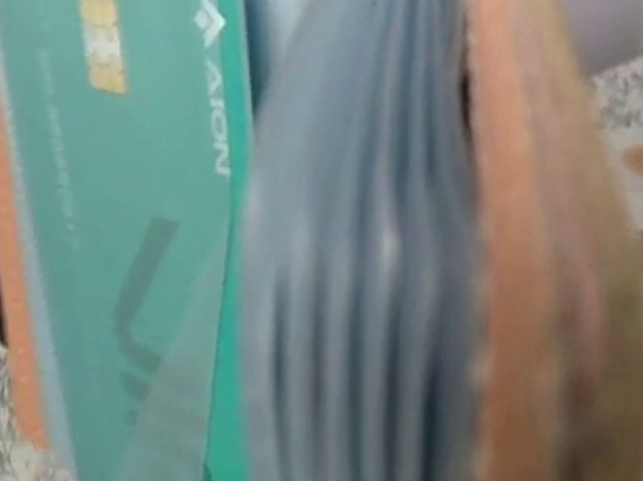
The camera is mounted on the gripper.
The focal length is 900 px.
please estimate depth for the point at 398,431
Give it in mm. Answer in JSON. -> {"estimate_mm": 59}
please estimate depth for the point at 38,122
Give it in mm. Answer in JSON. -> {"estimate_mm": 123}
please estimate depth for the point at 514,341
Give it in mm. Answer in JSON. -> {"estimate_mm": 60}
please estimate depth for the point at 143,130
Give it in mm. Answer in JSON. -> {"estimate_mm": 109}
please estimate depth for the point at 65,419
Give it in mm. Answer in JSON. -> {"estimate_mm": 141}
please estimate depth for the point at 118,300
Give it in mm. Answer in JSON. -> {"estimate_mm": 123}
